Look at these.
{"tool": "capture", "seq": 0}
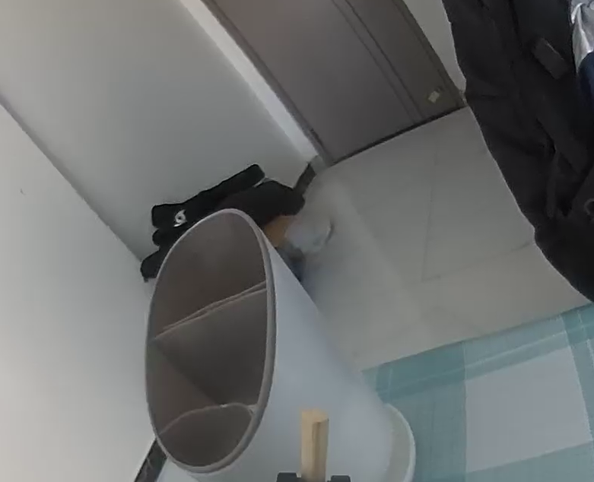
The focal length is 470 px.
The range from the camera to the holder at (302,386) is 0.20 meters.
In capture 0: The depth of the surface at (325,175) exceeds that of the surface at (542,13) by 2.30 meters.
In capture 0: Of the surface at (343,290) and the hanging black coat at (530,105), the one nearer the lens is the hanging black coat at (530,105).
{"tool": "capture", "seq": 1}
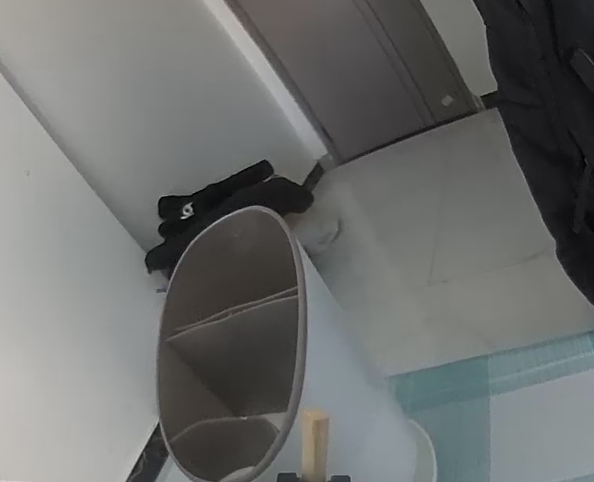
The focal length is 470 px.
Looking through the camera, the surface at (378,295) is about 1.29 meters away.
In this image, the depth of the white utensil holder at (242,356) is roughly 0.23 meters.
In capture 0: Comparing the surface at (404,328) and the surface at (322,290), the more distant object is the surface at (322,290).
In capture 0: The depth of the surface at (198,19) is 2.34 meters.
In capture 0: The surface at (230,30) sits 2.38 meters from the camera.
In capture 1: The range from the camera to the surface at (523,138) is 0.37 meters.
